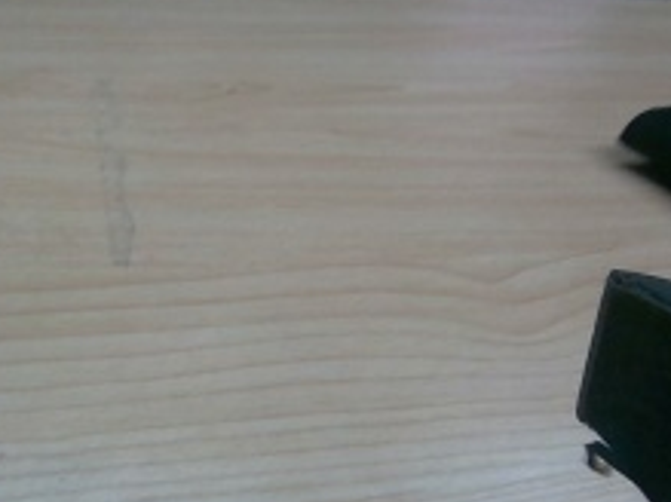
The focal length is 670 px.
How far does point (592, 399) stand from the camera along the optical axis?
0.097m

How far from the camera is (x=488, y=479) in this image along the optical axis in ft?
0.545

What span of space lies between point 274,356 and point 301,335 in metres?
0.013

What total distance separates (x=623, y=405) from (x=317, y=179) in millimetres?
191

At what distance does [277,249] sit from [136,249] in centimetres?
4.8

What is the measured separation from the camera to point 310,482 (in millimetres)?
154

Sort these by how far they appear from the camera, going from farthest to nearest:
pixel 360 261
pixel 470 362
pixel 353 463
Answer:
pixel 360 261
pixel 470 362
pixel 353 463

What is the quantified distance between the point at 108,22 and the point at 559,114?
256 millimetres

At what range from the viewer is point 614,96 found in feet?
1.324

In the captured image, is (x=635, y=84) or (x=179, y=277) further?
(x=635, y=84)

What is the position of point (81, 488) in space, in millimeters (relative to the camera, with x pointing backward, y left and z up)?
(-139, 56, -53)

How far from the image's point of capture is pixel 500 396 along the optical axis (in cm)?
19.0

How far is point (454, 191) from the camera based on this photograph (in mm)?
282

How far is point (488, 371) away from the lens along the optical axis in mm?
197

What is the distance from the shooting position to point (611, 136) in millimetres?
355

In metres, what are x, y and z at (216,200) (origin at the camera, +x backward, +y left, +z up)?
(-0.246, 0.045, 0.019)

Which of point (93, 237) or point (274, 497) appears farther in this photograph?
point (93, 237)

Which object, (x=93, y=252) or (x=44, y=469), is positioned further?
(x=93, y=252)

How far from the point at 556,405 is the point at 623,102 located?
257mm

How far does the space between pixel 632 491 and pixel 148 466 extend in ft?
0.380

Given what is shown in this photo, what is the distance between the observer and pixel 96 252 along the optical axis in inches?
8.14

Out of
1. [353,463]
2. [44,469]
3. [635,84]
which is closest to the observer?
[44,469]

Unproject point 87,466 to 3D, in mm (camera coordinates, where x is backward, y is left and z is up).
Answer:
(-143, 57, -50)
